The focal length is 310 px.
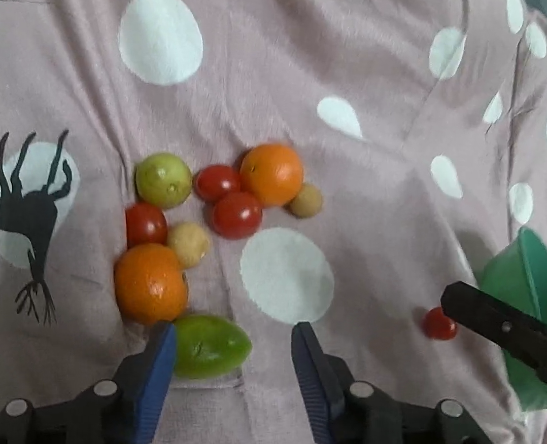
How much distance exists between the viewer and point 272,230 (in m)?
0.22

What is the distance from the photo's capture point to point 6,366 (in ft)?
0.30

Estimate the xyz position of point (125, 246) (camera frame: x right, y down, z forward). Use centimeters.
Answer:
(-7.1, 1.1, 13.9)

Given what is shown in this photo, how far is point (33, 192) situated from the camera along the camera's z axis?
125 mm

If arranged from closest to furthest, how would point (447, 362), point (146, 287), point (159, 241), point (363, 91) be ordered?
1. point (146, 287)
2. point (159, 241)
3. point (447, 362)
4. point (363, 91)

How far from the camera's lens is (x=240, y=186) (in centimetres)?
21.0

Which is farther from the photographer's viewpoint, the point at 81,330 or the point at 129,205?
the point at 129,205

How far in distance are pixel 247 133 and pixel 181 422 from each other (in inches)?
7.60

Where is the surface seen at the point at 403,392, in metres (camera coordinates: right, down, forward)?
(0.087, 0.105, 0.166)

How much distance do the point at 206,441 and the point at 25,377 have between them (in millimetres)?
89

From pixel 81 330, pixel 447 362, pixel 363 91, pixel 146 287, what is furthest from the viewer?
pixel 363 91

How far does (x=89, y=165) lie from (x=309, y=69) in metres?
0.22

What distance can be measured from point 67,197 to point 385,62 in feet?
1.05

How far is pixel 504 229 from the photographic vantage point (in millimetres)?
424

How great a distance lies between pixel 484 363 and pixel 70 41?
0.38 m

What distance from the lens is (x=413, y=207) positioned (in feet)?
0.91

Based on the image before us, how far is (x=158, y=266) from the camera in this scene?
0.423ft

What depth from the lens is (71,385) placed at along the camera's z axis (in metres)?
0.09

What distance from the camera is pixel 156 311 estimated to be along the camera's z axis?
0.12 m

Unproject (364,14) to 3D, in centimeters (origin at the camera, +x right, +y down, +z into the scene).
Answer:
(9.4, -20.5, 25.0)

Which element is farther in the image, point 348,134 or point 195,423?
point 348,134

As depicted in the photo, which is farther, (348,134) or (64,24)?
(348,134)

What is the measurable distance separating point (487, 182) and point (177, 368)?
1.765 feet
